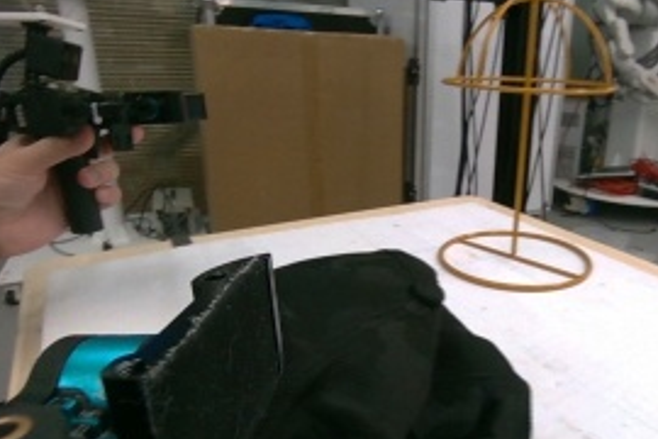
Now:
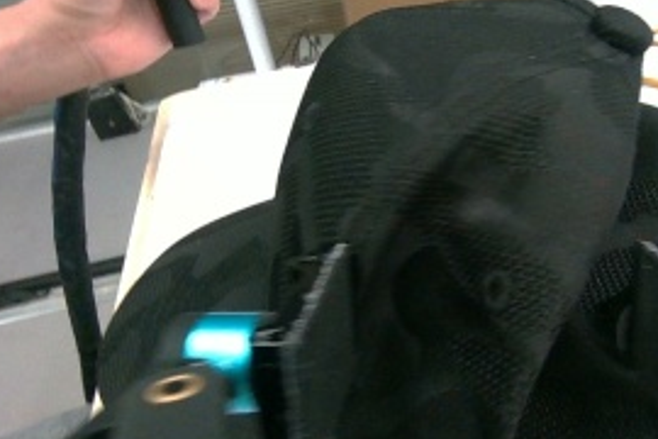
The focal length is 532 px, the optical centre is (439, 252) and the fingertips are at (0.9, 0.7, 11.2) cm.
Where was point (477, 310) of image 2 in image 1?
out of view
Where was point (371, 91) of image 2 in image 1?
[280, 326]
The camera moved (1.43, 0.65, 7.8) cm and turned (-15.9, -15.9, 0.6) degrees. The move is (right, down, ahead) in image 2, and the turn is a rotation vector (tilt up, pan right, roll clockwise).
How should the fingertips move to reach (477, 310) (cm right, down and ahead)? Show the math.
Same point in image 1: out of view, so can't triangulate
Estimated depth ~ 8.8 cm
Right of the camera = (x - centre x) * depth / focal length = (477 - 439) * 8.8 / 532 = 0.6 cm
Down from the camera = (y - centre y) * depth / focal length = (310 - 252) * 8.8 / 532 = 1.0 cm
Offset = (right, down, depth) - fingertips = (0.6, 1.0, 8.8) - (0.9, 0.7, 11.2) = (-0.3, 0.3, -2.4) cm
Between the fingers? yes
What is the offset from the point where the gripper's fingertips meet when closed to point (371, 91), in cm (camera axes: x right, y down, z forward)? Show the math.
Same point in image 1: (280, 326)
Lens distortion: small
Without the rotation = (280, 326) rotated by (15.9, 15.9, -0.6) degrees = (433, 177)
Shift in y = 177 - 91 = 86 px
Pixels from centre = 177 - 252 = -75 px
Depth = (focal length * move down - pixels from centre * move ahead) / shift = (532 * 0.65 - (-75) * 7.8) / 86 = (345.8 - (-585)) / 86 = 930.8 / 86 = 10.8 cm
Right of the camera = (x - centre x) * depth / focal length = (371 - 439) * 10.8 / 532 = -1.4 cm
Down from the camera = (y - centre y) * depth / focal length = (91 - 252) * 10.8 / 532 = -3.3 cm
Offset = (right, down, depth) - fingertips = (-1.4, -3.3, 10.8) - (0.9, 0.7, 11.2) = (-2.3, -4.0, -0.4) cm
Between the fingers? no
